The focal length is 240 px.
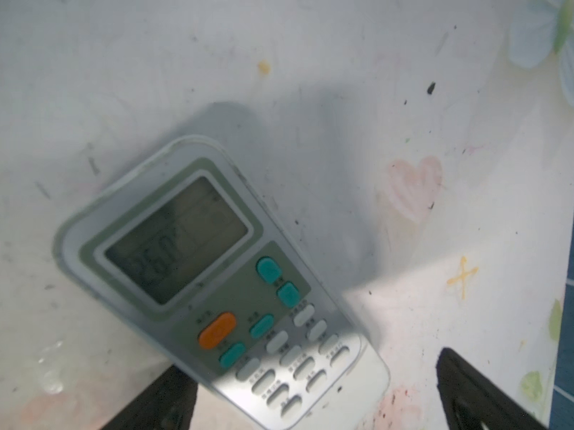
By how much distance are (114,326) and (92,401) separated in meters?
0.03

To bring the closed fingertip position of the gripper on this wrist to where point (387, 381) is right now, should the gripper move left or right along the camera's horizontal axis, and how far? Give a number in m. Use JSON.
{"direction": "right", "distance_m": 0.046}

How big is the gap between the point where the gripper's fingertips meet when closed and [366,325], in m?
0.04

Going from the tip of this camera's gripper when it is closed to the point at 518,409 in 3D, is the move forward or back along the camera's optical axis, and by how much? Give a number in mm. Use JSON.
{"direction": "back", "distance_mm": 35}

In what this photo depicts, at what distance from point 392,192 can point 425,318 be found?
0.07 m

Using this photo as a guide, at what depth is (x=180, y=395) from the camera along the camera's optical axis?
3.29 inches

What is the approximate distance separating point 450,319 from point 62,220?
0.615 ft

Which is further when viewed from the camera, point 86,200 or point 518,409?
point 86,200

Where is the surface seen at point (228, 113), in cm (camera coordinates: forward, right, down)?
(9.2, -2.0, -3.4)

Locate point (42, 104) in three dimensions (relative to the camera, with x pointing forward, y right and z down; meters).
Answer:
(0.080, -0.070, -0.030)

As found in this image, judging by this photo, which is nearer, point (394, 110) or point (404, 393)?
point (394, 110)

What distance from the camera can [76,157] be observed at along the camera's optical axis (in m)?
0.08

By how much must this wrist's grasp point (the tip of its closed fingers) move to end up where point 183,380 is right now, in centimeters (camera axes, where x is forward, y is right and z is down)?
(-0.6, -4.5, -0.1)

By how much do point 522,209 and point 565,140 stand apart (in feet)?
0.18

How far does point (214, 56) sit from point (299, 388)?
0.12 meters

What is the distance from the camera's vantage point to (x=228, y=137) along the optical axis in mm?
93

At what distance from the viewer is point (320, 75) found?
0.10 metres

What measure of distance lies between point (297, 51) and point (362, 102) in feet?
0.11

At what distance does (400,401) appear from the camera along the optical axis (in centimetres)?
13.5

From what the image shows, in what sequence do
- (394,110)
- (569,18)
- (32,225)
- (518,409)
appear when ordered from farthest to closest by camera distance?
1. (569,18)
2. (394,110)
3. (32,225)
4. (518,409)

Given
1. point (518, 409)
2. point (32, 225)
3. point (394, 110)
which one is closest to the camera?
point (518, 409)

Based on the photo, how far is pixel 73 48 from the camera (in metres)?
0.08

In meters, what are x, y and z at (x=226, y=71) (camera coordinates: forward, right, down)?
(0.091, -0.021, -0.047)

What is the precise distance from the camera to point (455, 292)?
13.6cm

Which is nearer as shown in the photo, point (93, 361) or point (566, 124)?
point (93, 361)

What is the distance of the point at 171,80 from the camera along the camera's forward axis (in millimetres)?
87

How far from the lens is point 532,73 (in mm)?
130
